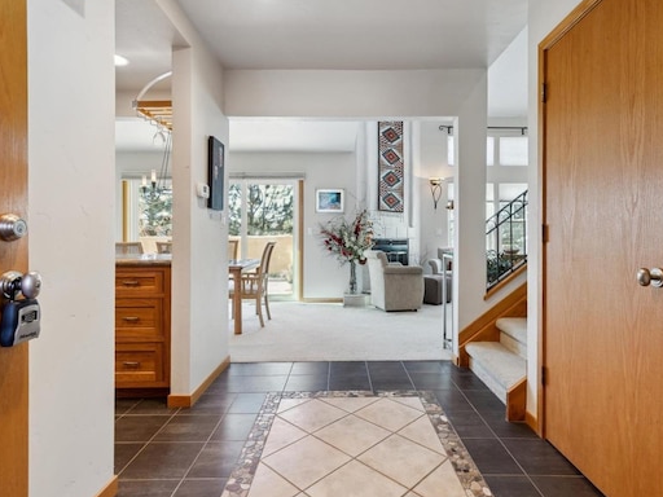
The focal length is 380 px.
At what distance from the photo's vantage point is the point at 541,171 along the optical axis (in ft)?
6.45

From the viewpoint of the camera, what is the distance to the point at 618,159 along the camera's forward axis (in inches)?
55.7

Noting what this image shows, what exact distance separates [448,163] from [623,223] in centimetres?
582

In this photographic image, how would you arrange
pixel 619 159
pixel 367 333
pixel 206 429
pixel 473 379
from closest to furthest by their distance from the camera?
pixel 619 159 → pixel 206 429 → pixel 473 379 → pixel 367 333

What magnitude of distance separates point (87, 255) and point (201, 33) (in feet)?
6.15

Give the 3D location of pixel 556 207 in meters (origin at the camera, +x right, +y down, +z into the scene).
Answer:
(1.11, -0.20, 1.85)

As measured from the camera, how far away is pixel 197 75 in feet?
8.41

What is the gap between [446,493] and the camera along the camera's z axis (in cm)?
155

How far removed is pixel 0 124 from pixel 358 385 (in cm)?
247

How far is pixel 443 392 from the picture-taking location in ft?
8.45

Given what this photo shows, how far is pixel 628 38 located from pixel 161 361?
290 cm

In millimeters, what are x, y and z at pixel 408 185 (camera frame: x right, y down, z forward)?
(1481, -1196, 7244)

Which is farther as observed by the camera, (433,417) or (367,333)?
(367,333)

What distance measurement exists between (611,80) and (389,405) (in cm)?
202

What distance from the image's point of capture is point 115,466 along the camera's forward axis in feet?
5.92

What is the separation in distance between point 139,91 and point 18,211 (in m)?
3.52

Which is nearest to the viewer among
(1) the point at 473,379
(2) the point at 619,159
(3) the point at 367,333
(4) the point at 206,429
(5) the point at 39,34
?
(5) the point at 39,34

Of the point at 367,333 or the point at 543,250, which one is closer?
the point at 543,250

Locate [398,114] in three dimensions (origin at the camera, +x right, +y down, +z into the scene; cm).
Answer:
(56, -112, 316)

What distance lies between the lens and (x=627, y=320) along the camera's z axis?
4.54 ft

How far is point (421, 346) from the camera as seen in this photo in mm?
3715

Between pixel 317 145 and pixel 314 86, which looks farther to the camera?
pixel 317 145

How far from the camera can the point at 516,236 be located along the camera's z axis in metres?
5.97
